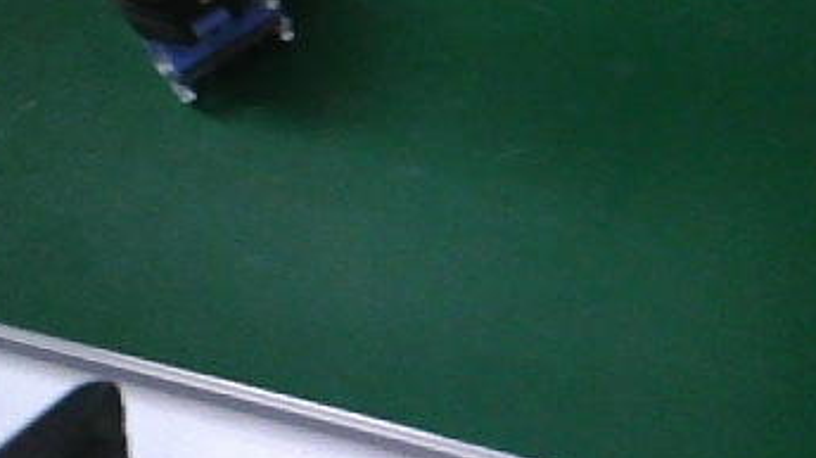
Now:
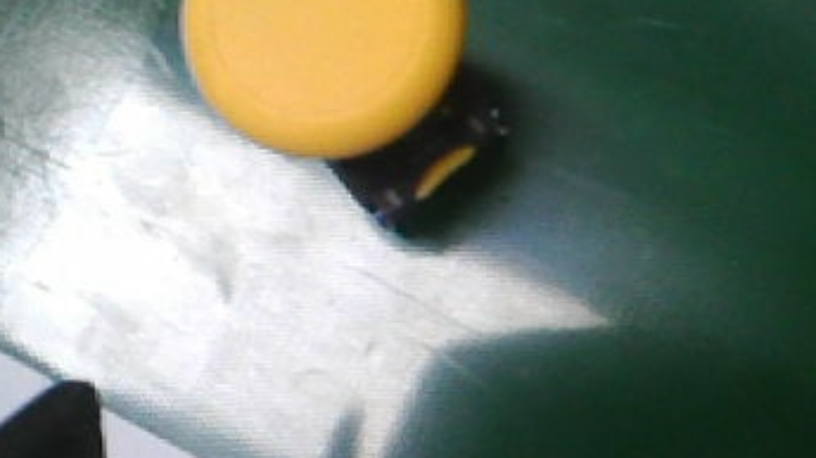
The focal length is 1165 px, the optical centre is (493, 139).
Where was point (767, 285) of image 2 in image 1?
[598, 123]
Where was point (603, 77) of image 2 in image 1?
out of view
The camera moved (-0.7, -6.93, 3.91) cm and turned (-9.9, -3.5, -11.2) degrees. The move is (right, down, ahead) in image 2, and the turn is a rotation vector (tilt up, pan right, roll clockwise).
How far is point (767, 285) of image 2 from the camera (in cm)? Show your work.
In image 1: (598, 123)
Lens distortion: small
Corrected for the turn = (598, 123) rotated by (9.9, 3.5, 11.2) degrees = (693, -52)
Parallax in y = -52 - 285 = -337 px
Pixels from centre = -52 - 139 = -191 px
Depth = (focal length * move down - pixels from centre * move ahead) / parallax = (1165 * (-6.93) - (-191) * 3.91) / (-337) = (-8073.45 - (-746.81)) / (-337) = -7326.64 / (-337) = 21.7 cm
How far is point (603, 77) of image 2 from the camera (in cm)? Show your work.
In image 1: out of view, so can't triangulate
Estimated depth ≈ 22.6 cm
